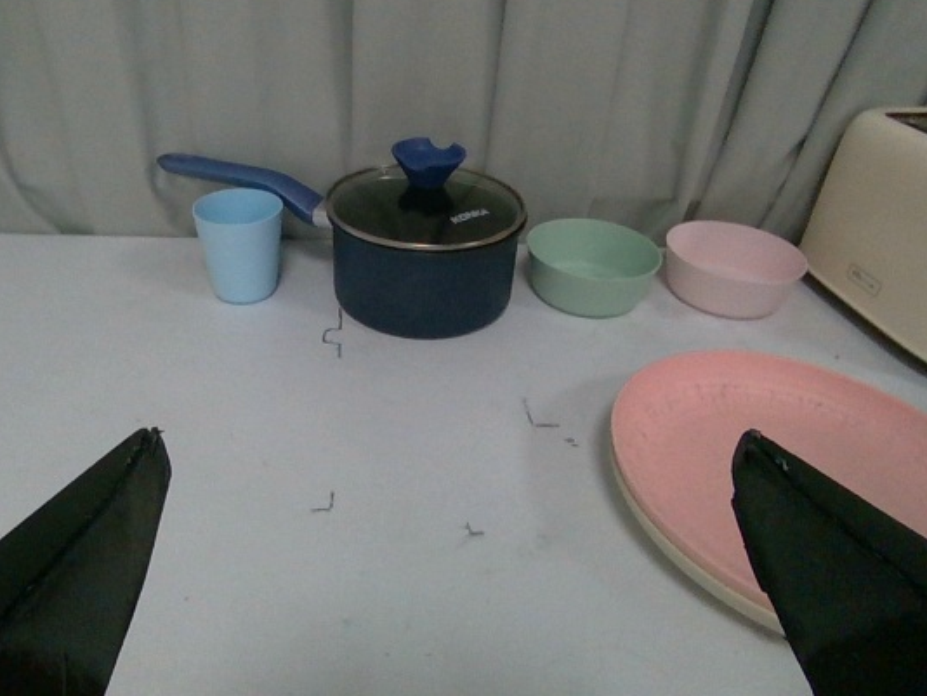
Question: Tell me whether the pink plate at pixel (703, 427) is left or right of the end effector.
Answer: Right, judging by the image.

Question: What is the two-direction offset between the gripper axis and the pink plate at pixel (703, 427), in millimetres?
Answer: It's 216 mm right and 245 mm down in the gripper's frame.

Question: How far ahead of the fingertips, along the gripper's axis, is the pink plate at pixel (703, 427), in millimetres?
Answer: Close to 280 mm.

